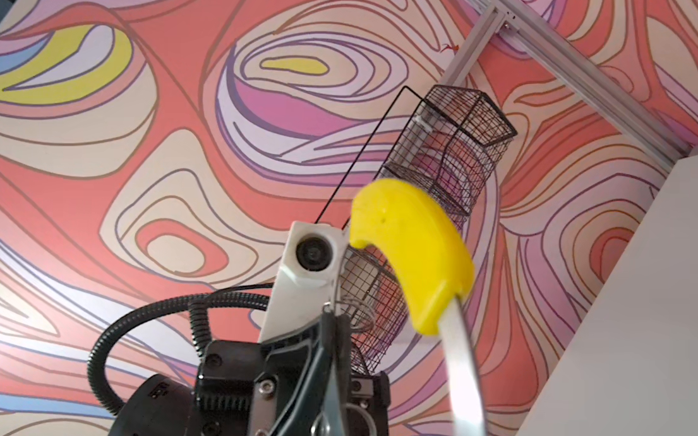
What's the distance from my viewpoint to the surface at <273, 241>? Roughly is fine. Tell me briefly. The surface at <273, 241> lies at roughly 68 cm from the camera.
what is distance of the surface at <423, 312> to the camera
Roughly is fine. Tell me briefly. The estimated depth of the surface at <423, 312> from the camera is 9 cm.
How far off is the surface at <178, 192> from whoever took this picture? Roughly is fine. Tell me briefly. The surface at <178, 192> lies at roughly 68 cm from the camera.
